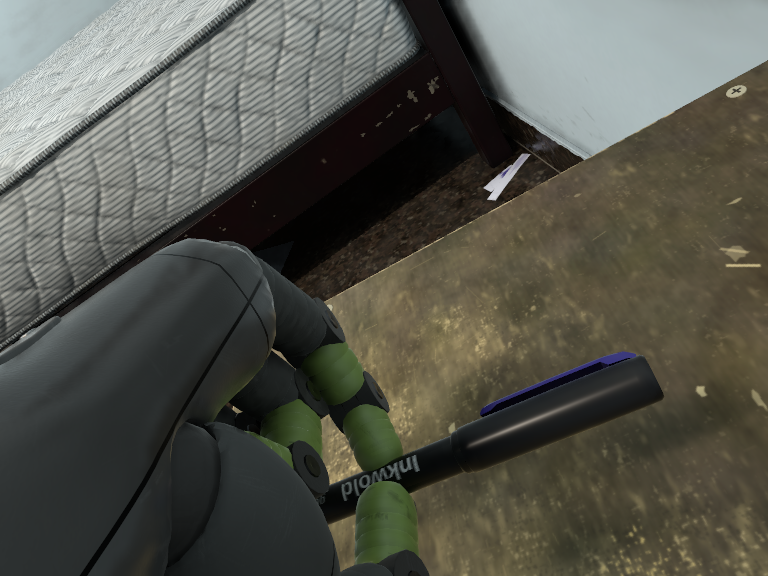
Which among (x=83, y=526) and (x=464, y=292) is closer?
(x=83, y=526)

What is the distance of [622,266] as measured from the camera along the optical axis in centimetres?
26.1

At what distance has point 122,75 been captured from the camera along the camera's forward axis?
0.804 m

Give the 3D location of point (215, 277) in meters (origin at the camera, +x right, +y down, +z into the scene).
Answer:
(-0.033, -0.002, 0.122)

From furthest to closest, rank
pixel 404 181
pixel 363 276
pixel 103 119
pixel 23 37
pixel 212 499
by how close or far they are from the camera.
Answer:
1. pixel 23 37
2. pixel 404 181
3. pixel 363 276
4. pixel 103 119
5. pixel 212 499

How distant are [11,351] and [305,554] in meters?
0.055

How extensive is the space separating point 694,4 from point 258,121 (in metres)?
0.557

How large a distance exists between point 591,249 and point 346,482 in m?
0.159

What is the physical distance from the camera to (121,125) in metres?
0.777

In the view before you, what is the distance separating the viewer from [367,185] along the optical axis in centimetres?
114.1

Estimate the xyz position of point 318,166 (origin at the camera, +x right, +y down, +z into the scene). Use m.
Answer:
(-0.092, -0.170, 0.883)

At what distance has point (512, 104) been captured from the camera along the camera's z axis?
2.976 ft

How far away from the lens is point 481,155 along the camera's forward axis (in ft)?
3.209

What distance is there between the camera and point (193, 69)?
0.769 meters

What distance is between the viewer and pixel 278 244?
3.831 ft

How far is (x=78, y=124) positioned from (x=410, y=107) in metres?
0.425

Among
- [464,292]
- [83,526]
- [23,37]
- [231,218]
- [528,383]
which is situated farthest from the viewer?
[23,37]

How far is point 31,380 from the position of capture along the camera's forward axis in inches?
3.31

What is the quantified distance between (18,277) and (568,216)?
791 mm

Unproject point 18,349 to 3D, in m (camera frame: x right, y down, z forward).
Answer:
(-0.055, 0.009, 0.095)

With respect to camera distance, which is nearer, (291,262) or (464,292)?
(464,292)

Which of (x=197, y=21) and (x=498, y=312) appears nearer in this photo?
(x=498, y=312)

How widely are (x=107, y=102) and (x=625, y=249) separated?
2.264ft
